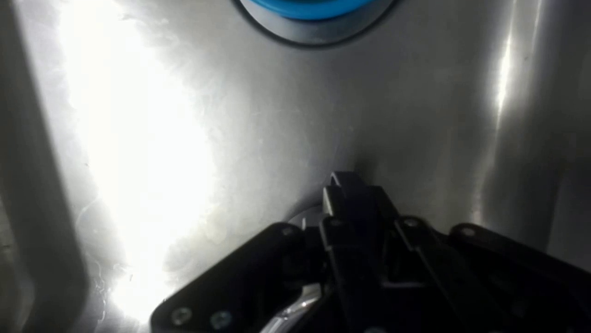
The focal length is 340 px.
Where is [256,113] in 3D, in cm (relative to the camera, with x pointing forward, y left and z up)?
(22.2, 2.6, 3.6)

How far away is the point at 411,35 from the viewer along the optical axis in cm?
19.9

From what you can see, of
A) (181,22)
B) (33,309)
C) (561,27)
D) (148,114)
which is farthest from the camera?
(33,309)

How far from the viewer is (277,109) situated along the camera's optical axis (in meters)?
0.220

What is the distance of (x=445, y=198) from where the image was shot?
9.00 inches

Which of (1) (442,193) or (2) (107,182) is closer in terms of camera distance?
(1) (442,193)

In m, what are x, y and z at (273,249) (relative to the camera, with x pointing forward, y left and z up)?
(0.109, 0.007, -0.026)

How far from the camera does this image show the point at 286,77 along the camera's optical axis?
0.213m

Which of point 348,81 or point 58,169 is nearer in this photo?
point 348,81

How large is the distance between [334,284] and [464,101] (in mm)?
166

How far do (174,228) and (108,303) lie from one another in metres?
0.098

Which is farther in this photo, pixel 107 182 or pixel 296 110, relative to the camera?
pixel 107 182

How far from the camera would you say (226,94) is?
8.64 inches

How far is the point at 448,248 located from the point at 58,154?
0.856 feet

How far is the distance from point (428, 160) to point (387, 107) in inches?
1.77

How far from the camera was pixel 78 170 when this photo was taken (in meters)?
0.247

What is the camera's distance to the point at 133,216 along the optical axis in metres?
0.256

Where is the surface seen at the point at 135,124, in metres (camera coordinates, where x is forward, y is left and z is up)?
(0.231, 0.109, 0.030)

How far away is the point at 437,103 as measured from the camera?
0.687ft

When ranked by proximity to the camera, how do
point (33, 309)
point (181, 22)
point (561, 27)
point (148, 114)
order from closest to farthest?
point (561, 27), point (181, 22), point (148, 114), point (33, 309)

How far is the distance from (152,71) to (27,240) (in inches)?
6.74

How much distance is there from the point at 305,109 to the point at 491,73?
0.113 meters

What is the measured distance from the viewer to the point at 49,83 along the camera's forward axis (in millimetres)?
227
